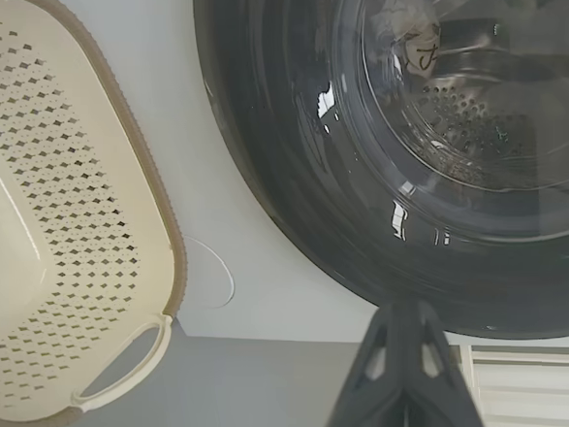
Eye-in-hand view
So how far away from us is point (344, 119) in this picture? 42.1 centimeters
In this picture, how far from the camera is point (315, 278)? 51.5 centimeters
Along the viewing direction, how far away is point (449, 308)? 43.5 centimeters
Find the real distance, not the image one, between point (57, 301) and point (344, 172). 30.2 centimeters
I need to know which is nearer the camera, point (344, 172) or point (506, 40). point (506, 40)
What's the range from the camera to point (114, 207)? 48.7 centimeters
